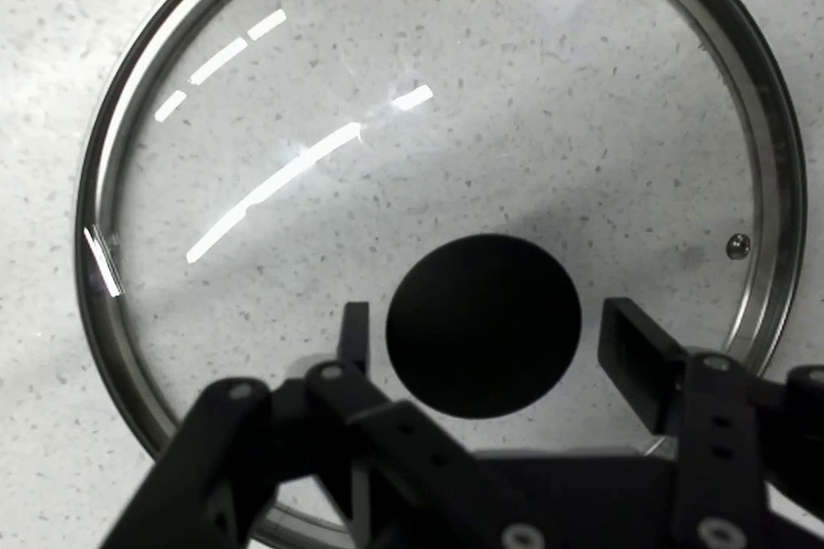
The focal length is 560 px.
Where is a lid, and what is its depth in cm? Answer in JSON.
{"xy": [329, 136], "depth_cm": 21.0}
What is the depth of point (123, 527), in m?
0.078
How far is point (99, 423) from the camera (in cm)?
23.5
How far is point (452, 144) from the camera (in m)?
0.213
